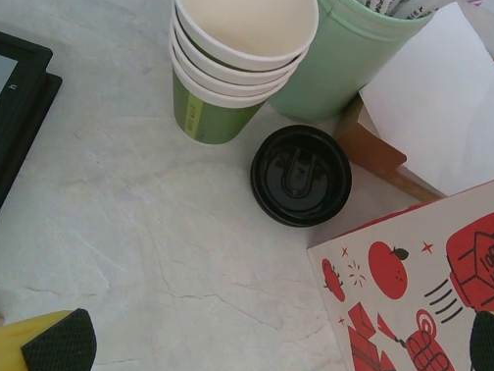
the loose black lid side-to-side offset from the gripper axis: 2 centimetres to the right.
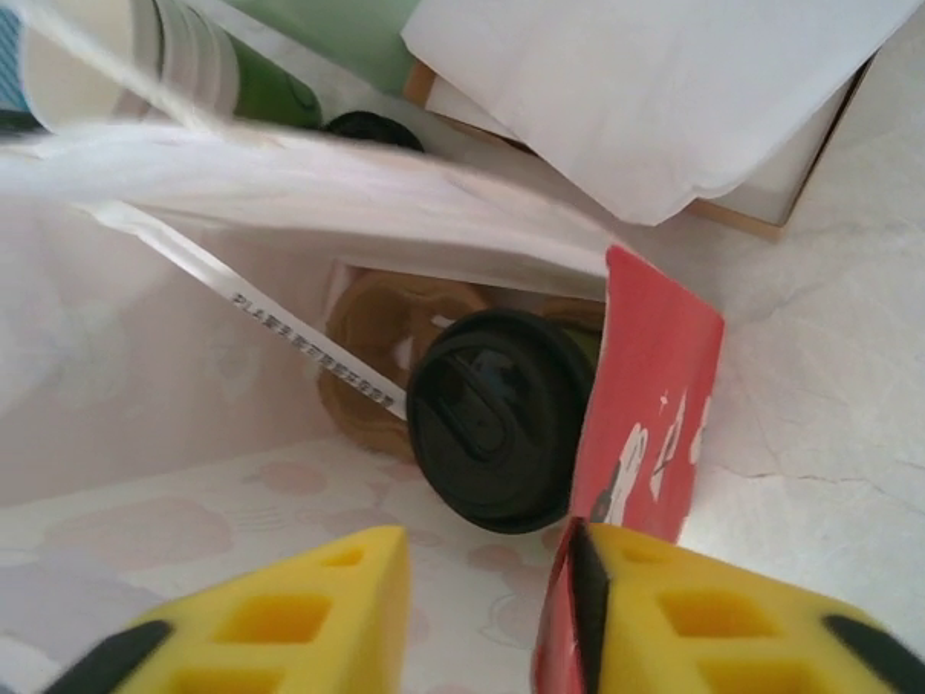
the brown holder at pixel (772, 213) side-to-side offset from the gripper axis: 14 centimetres to the right.
